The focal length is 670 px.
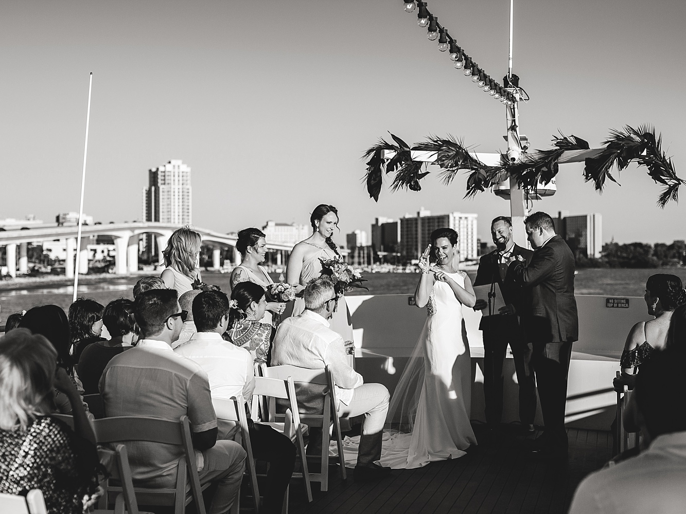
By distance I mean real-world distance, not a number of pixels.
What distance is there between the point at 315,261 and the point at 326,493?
187 centimetres

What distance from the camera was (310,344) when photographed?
4.01 m

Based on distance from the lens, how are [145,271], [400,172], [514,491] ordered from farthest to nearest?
1. [145,271]
2. [400,172]
3. [514,491]

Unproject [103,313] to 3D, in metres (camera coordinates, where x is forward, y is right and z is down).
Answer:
(4.27, -1.54, 0.36)

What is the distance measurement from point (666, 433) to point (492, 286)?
3742mm

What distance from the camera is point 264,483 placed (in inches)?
158

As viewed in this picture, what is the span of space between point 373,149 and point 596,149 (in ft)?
6.27

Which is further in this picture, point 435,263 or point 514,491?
point 435,263

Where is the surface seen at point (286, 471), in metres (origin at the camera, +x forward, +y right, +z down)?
(3.53, -0.30, 1.13)

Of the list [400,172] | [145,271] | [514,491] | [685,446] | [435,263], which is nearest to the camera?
[685,446]

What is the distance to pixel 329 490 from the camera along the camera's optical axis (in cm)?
410

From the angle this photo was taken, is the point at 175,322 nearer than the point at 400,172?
Yes

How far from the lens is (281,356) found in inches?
162

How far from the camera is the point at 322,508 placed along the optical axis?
3.75 meters

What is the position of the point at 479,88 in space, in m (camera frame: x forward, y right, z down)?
(6.66, 1.36, -1.68)

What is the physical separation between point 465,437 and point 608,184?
231cm

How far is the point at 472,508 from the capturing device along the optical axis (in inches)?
147

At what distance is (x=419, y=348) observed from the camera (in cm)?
502

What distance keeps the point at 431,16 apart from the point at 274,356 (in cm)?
319

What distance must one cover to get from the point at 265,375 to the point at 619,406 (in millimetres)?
2115

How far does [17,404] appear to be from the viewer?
6.33 ft

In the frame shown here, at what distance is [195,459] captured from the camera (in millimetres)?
2748
